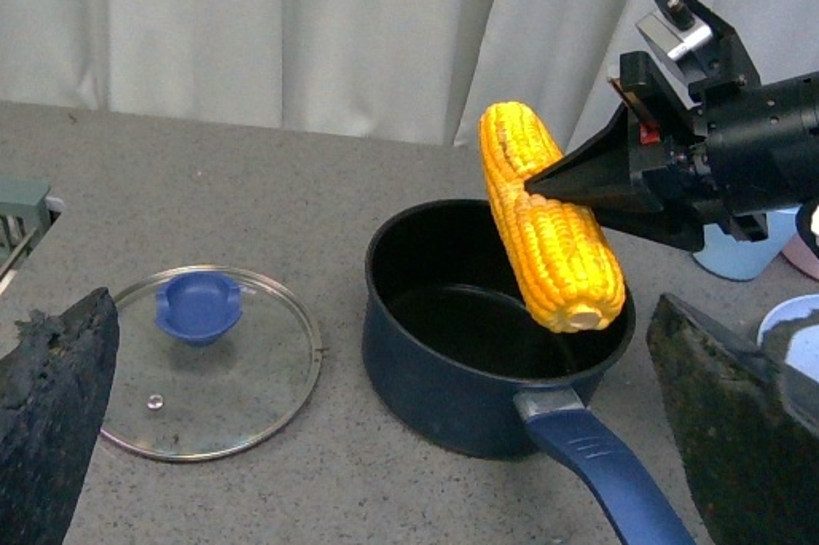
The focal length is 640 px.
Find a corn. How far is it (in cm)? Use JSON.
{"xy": [563, 258], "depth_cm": 30.8}
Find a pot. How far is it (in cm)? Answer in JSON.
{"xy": [488, 384], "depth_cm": 34.5}
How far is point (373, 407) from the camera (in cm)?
42.4
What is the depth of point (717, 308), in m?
0.533
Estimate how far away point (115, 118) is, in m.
0.739
